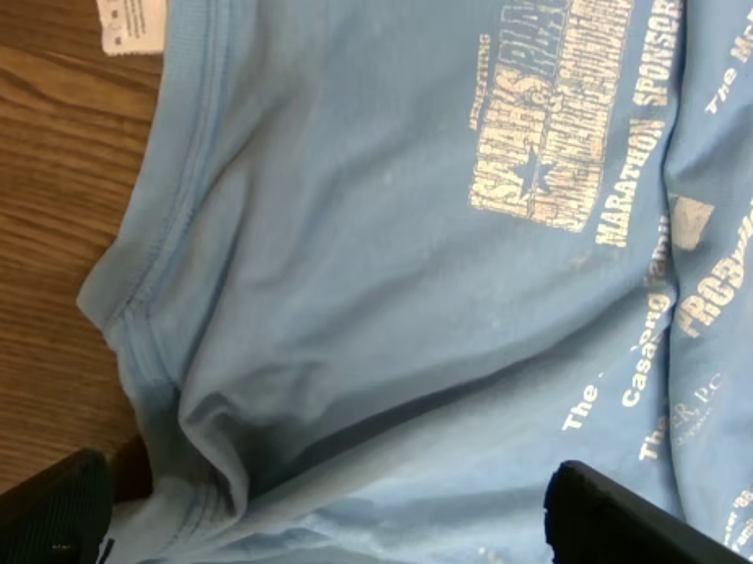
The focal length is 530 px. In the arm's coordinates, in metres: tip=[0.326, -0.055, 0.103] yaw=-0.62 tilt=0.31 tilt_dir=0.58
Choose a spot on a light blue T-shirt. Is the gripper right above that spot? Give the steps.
Light blue T-shirt: pixel (474, 268)
Going straight down, the gripper lands at: (297, 334)
Gap right in the picture ≈ 0.070 m
Gap up in the picture ≈ 0.024 m
Picture right, in the arm's axes = (cos(yaw), sin(yaw)) = (cos(-0.62), sin(-0.62)) = (0.814, -0.581)
Picture up, in the arm's axes = (-sin(yaw), cos(yaw)) = (0.581, 0.814)
Move = gap right · picture right + gap up · picture up = 0.070 · (0.814, -0.581) + 0.024 · (0.581, 0.814) = (0.071, -0.021) m
Target = tip + move = (0.326, -0.055) + (0.071, -0.021) = (0.397, -0.076) m
Distance to move = √(0.071² + (-0.021)²) = 0.074 m
Lined up (within 0.02 m)? 0.074 ≥ 0.02, so no
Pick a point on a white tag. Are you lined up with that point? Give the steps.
White tag: pixel (134, 33)
Going straight down, the gripper lands at: (297, 334)
Gap right in the picture ≈ -0.055 m
Gap up in the picture ≈ 0.107 m
Picture right, in the arm's axes = (cos(yaw), sin(yaw)) = (cos(-0.62), sin(-0.62)) = (0.814, -0.581)
Picture up, in the arm's axes = (-sin(yaw), cos(yaw)) = (0.581, 0.814)
Move = gap right · picture right + gap up · picture up = -0.055 · (0.814, -0.581) + 0.107 · (0.581, 0.814) = (0.017, 0.119) m
Target = tip + move = (0.326, -0.055) + (0.017, 0.119) = (0.343, 0.064) m
Distance to move = √(0.017² + 0.119²) = 0.120 m
Lined up (within 0.02 m)? 0.120 ≥ 0.02, so no
